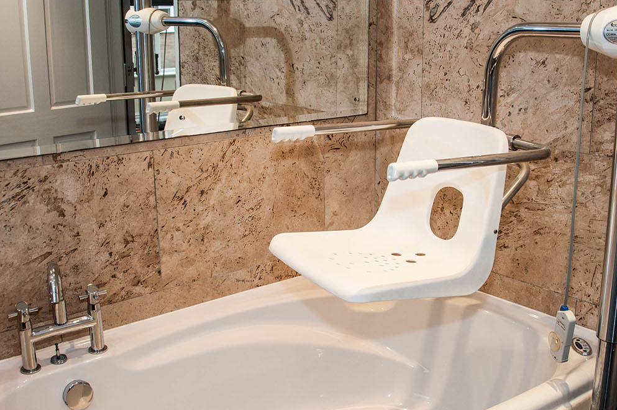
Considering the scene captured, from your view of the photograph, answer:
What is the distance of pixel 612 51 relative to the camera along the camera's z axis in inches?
49.8

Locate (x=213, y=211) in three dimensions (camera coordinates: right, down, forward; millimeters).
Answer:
(-259, 19, 1949)

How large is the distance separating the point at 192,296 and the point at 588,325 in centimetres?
106

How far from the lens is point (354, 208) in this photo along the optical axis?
7.60 feet

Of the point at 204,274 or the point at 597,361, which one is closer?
the point at 597,361

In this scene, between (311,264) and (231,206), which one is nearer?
(311,264)

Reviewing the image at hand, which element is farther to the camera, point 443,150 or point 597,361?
point 443,150

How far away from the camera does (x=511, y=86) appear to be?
1.90m

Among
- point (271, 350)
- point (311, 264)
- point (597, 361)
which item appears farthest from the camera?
point (271, 350)

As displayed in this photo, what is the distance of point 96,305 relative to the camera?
1.68 m

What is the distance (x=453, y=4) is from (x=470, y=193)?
0.59m

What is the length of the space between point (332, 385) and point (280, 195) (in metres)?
0.57

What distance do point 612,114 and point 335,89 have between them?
0.83m

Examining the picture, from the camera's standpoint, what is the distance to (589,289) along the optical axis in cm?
182

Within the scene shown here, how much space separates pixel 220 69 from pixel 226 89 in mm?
57

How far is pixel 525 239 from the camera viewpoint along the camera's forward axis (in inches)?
76.9

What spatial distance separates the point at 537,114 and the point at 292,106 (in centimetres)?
70

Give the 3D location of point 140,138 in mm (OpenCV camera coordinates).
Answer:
(-417, -165, 1780)

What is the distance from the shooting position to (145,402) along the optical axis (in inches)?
69.7

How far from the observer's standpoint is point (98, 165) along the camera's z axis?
171cm

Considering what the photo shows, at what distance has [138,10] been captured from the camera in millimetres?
1730

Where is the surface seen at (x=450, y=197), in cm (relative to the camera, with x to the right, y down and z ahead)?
(43, -2, 213)

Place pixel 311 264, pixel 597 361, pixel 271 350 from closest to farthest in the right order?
1. pixel 597 361
2. pixel 311 264
3. pixel 271 350
